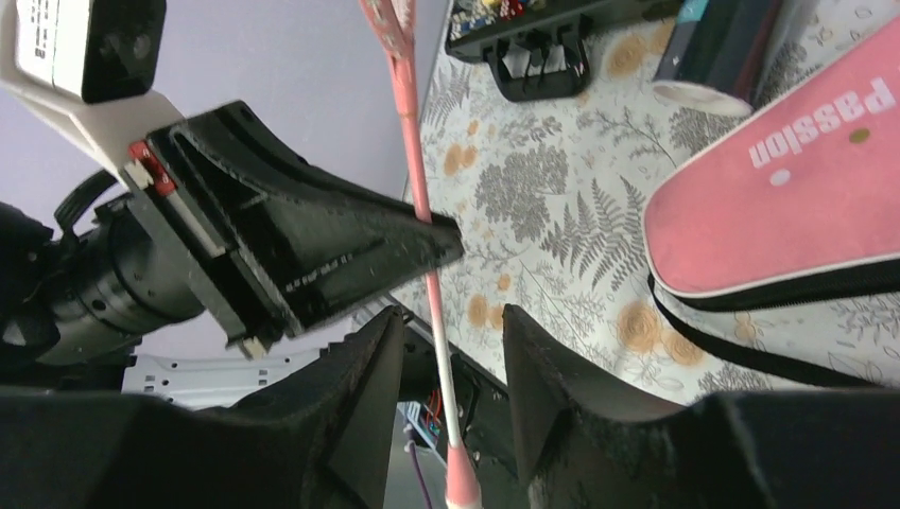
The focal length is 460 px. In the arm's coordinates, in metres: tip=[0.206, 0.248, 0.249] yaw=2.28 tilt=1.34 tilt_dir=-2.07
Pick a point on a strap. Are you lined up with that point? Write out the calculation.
Strap: pixel (776, 365)
Spot straight below the gripper: (789, 346)
Offset right in the image ≈ -0.009 m
Offset up in the image ≈ -0.011 m
Image right, in the arm's axes = (cos(yaw), sin(yaw)) = (cos(2.28), sin(2.28)) = (-0.651, 0.759)
Image up, in the arm's axes = (-sin(yaw), cos(yaw)) = (-0.759, -0.651)
Move = offset right × image right + offset up × image up = -0.009 × (-0.651, 0.759) + (-0.011) × (-0.759, -0.651) = (0.014, 0.000) m
New position = tip + move = (0.206, 0.248) + (0.014, 0.000) = (0.220, 0.248) m
Distance to move = √(0.014² + 0.000²) = 0.014 m
Lined up (within 0.02 m)? 0.014 < 0.02, so yes
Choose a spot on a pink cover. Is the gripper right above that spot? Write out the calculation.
Pink cover: pixel (773, 211)
Spot straight below the gripper: (789, 346)
Offset right in the image ≈ 0.018 m, ignoring height (the point only appears left of the landing spot because of the viewpoint)
Offset up in the image ≈ 0.074 m
Image right, in the arm's axes = (cos(yaw), sin(yaw)) = (cos(2.28), sin(2.28)) = (-0.651, 0.759)
Image up, in the arm's axes = (-sin(yaw), cos(yaw)) = (-0.759, -0.651)
Move = offset right × image right + offset up × image up = 0.018 × (-0.651, 0.759) + 0.074 × (-0.759, -0.651) = (-0.068, -0.035) m
New position = tip + move = (0.206, 0.248) + (-0.068, -0.035) = (0.138, 0.213) m
Distance to move = √((-0.068)² + (-0.035)²) = 0.076 m
Lined up (within 0.02 m)? 0.076 ≥ 0.02, so no
